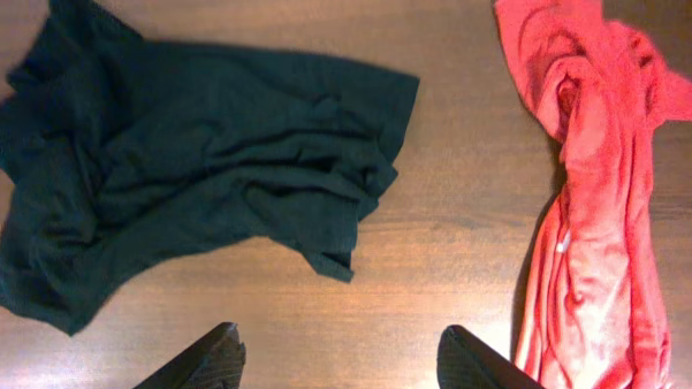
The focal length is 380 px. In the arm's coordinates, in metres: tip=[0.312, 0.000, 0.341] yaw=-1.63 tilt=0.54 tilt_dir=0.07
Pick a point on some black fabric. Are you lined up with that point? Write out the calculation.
Black fabric: pixel (176, 149)
Going straight down, the gripper lands at: (361, 269)
Offset right in the image ≈ -0.233 m
Offset up in the image ≈ 0.146 m
Image right, in the arm's axes = (cos(yaw), sin(yaw)) = (cos(-1.63), sin(-1.63)) = (-0.059, -0.998)
Image up, in the arm's axes = (-sin(yaw), cos(yaw)) = (0.998, -0.059)
Move = offset right * image right + offset up * image up = -0.233 * (-0.059, -0.998) + 0.146 * (0.998, -0.059) = (0.159, 0.224) m
New position = tip + move = (0.312, 0.000) + (0.159, 0.224) = (0.471, 0.224) m
Distance to move = sqrt(0.159^2 + 0.224^2) = 0.275 m
Lined up (within 0.02 m)? 0.275 >= 0.02, so no
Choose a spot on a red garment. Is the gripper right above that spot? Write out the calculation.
Red garment: pixel (601, 91)
Going straight down, the gripper lands at: (361, 269)
Offset right in the image ≈ 0.253 m
Offset up in the image ≈ 0.191 m
Image right, in the arm's axes = (cos(yaw), sin(yaw)) = (cos(-1.63), sin(-1.63)) = (-0.059, -0.998)
Image up, in the arm's axes = (-sin(yaw), cos(yaw)) = (0.998, -0.059)
Move = offset right * image right + offset up * image up = 0.253 * (-0.059, -0.998) + 0.191 * (0.998, -0.059) = (0.176, -0.264) m
New position = tip + move = (0.312, 0.000) + (0.176, -0.264) = (0.488, -0.264) m
Distance to move = sqrt(0.176^2 + (-0.264)^2) = 0.317 m
Lined up (within 0.02 m)? 0.317 >= 0.02, so no
